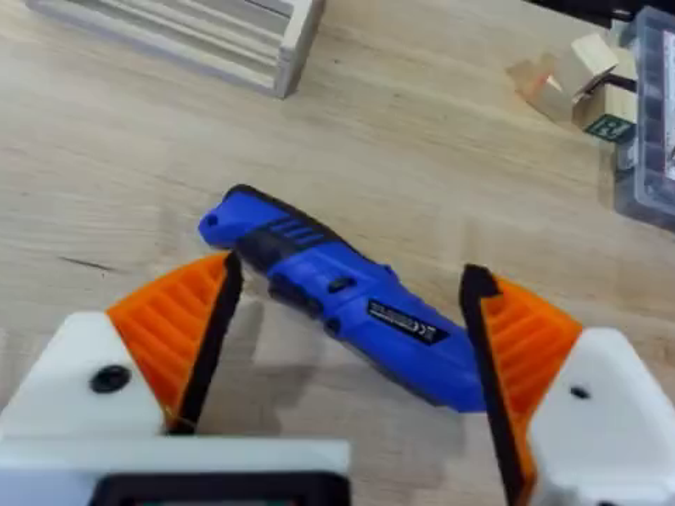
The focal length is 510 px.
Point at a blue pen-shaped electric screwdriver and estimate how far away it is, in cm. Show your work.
Location: (345, 288)
Edges: (330, 333), (377, 263)
Size in the image = √((377 − 330)² + (333 − 263)²) = 84 px
Physical size ≈ 4.8 cm
Distance = focal length × physical size ÷ size in the image = 510 × 4.8 ÷ 84 = 29.1 cm
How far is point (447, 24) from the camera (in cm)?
43.1
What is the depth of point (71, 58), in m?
0.343
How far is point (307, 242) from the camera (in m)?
0.296
